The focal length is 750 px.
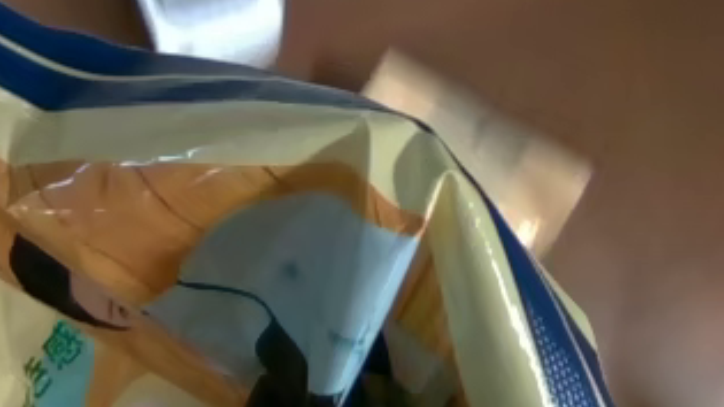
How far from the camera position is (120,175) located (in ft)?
0.298

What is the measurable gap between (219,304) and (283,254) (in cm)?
1.2

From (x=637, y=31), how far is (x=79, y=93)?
0.626 metres

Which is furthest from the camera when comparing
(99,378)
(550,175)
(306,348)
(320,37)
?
(320,37)

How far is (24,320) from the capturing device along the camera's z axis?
128mm

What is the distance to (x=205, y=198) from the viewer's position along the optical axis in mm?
91

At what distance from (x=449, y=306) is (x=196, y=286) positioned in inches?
1.27

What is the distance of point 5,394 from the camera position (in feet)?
0.430

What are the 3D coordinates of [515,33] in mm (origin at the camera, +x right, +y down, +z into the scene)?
(124, -138, 606)

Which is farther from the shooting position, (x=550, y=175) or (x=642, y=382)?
(x=642, y=382)

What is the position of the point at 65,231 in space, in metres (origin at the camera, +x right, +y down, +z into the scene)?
(-0.038, 0.004, 0.095)

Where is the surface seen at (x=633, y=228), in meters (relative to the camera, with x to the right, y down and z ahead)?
(0.208, 0.019, 0.592)

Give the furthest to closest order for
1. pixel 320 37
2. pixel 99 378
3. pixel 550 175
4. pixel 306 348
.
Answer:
pixel 320 37
pixel 550 175
pixel 99 378
pixel 306 348

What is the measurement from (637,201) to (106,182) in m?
0.565

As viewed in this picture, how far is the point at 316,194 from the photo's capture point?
8.8 centimetres

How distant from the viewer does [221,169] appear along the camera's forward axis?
0.090m

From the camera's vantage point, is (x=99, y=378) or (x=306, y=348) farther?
(x=99, y=378)

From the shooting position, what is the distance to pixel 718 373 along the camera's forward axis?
1.911ft

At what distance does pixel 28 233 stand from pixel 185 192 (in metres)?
0.024

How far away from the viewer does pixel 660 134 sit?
2.048 ft

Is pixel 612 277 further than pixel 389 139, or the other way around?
pixel 612 277

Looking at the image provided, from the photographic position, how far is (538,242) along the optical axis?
19.90 inches
